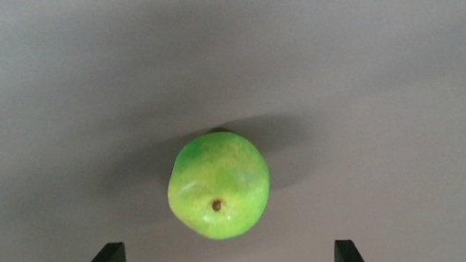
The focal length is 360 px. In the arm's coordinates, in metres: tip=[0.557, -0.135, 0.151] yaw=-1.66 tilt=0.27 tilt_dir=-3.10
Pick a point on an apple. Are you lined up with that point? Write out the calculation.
Apple: at (221, 183)
Where the gripper would land: (232, 132)
Gap right in the image ≈ -0.009 m
Gap up in the image ≈ -0.023 m
Image right, in the arm's axes = (cos(yaw), sin(yaw)) = (cos(-1.66), sin(-1.66)) = (-0.089, -0.996)
Image up, in the arm's axes = (-sin(yaw), cos(yaw)) = (0.996, -0.089)
Move = gap right × image right + gap up × image up = -0.009 × (-0.089, -0.996) + (-0.023) × (0.996, -0.089) = (-0.022, 0.011) m
New position = tip + move = (0.557, -0.135) + (-0.022, 0.011) = (0.535, -0.124) m
Length of the move = √((-0.022)² + 0.011²) = 0.025 m
Lined up (within 0.02 m)? 0.025 ≥ 0.02, so no
